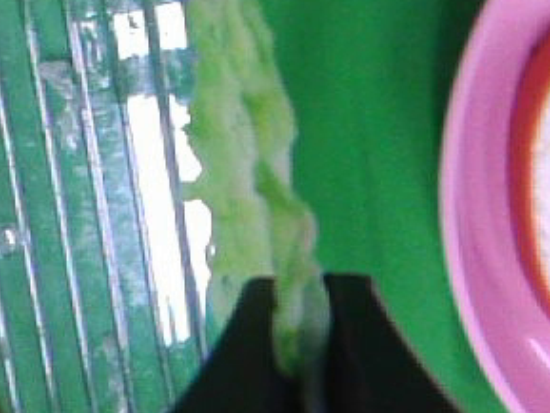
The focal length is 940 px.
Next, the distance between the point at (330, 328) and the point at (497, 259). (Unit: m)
0.162 m
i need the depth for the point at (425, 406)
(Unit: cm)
8.8 cm
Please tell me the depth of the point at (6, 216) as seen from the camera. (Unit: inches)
10.6 in
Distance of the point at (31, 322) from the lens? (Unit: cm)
27.7 cm
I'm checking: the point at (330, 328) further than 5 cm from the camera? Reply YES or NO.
YES
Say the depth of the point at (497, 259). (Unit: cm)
25.7 cm
